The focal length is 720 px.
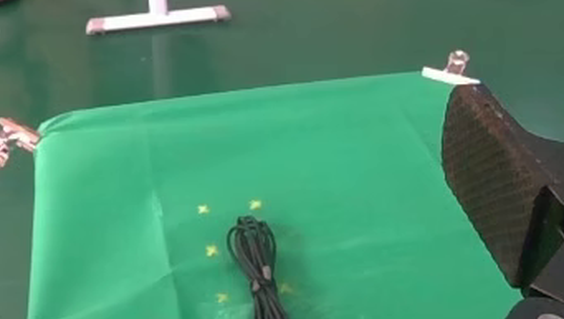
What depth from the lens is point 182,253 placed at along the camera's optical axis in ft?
2.54

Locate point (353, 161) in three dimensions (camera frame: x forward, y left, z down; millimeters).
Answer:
(911, -83, 0)

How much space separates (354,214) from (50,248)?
337 mm

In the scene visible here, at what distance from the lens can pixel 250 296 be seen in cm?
74.3

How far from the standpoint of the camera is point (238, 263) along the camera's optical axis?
76.3cm

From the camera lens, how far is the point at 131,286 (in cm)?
73.5

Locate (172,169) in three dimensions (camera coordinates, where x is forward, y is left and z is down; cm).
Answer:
(87.0, 13.3, 1.2)

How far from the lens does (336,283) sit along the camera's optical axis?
762 millimetres

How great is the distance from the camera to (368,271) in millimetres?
778

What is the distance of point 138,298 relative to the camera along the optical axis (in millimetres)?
726

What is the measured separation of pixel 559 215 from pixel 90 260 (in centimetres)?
69.1

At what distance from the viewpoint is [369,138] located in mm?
947

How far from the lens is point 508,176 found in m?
0.13

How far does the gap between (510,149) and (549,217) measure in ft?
0.05

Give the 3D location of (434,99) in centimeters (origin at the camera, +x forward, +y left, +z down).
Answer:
(102.2, -20.2, -8.4)
